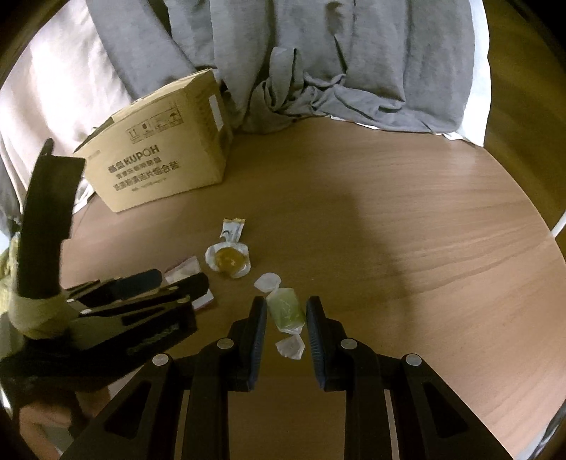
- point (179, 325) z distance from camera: 3.8 inches
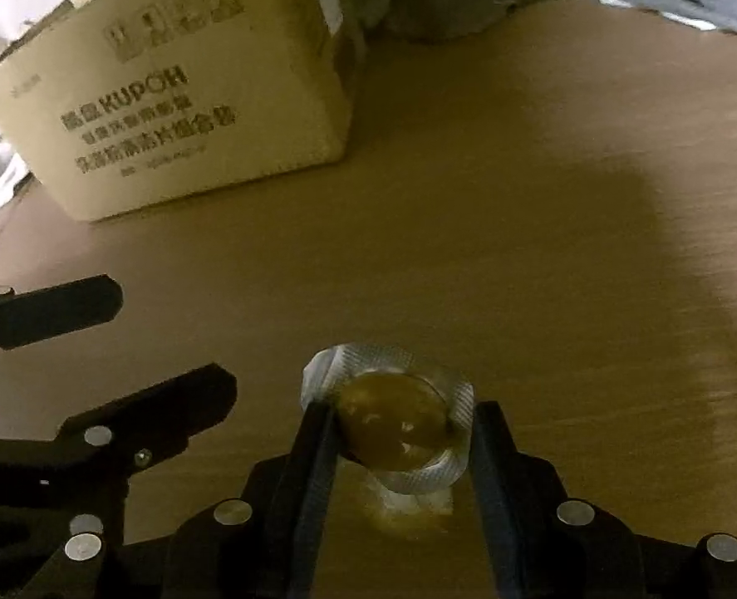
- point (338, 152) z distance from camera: 11.4 inches
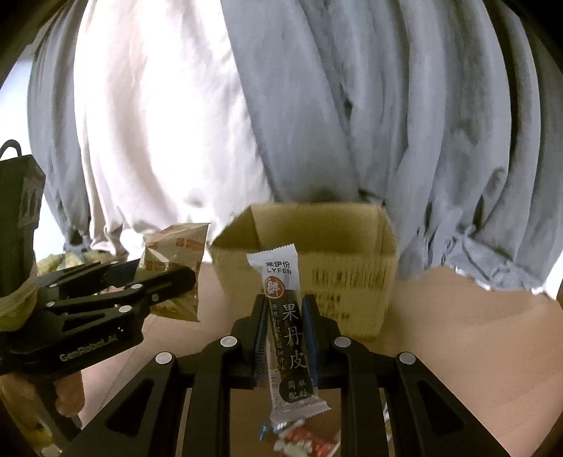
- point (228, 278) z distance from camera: 11.0 inches
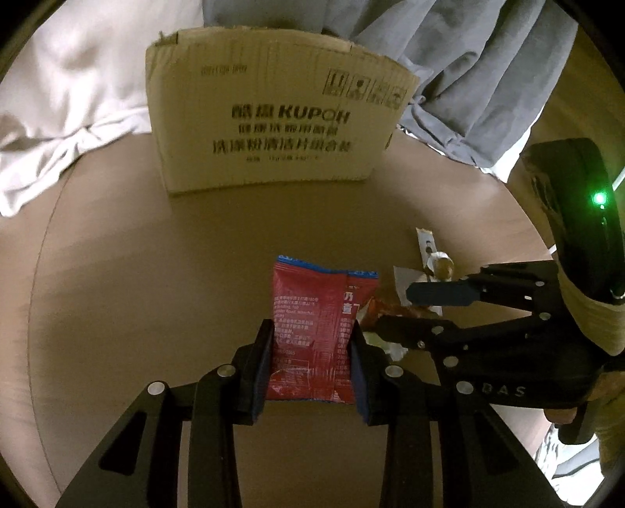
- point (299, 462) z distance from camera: 4.9 inches
